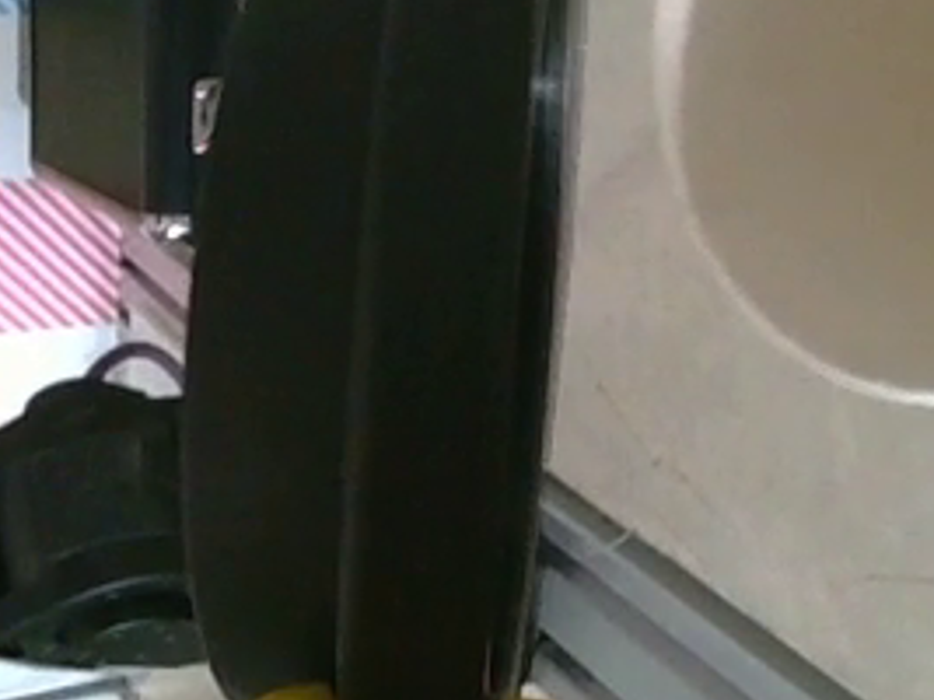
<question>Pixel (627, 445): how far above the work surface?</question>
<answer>0.0 centimetres</answer>
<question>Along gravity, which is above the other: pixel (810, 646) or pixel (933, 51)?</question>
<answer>pixel (933, 51)</answer>
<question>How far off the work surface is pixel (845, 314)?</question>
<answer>10.3 centimetres</answer>
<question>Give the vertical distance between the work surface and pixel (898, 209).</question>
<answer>8.7 centimetres</answer>
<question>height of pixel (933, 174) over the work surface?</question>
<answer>8.0 centimetres</answer>
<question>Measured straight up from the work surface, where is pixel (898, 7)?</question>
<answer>8.0 centimetres</answer>
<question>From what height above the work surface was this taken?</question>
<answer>23.5 centimetres</answer>
